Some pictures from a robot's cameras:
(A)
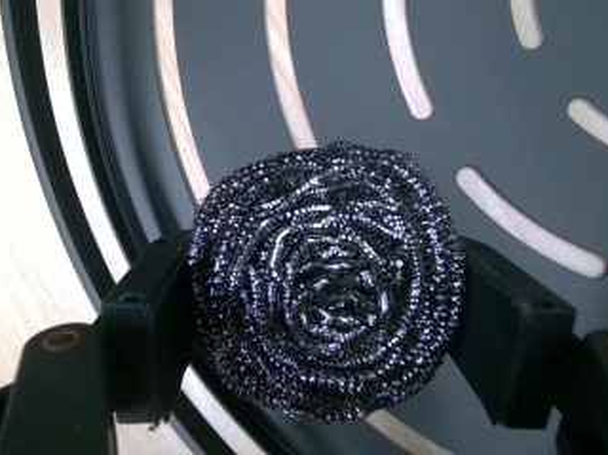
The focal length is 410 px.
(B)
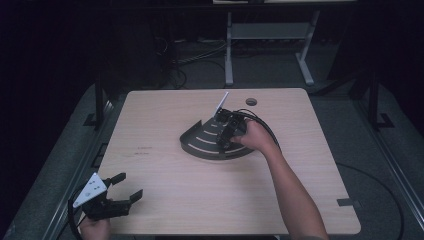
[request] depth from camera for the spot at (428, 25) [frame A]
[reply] I'd say 0.140 m.
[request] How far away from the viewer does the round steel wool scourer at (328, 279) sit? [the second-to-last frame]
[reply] It's roughly 0.065 m from the lens.
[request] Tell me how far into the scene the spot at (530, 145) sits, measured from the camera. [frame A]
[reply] The camera is 0.140 m from the spot at (530, 145).
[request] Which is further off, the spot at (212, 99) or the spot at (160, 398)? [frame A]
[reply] Looks like the spot at (212, 99).
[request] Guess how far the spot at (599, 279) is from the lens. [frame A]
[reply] The camera is 0.141 m from the spot at (599, 279).
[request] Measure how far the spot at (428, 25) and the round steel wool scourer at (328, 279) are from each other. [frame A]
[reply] Best guess: 0.113 m.
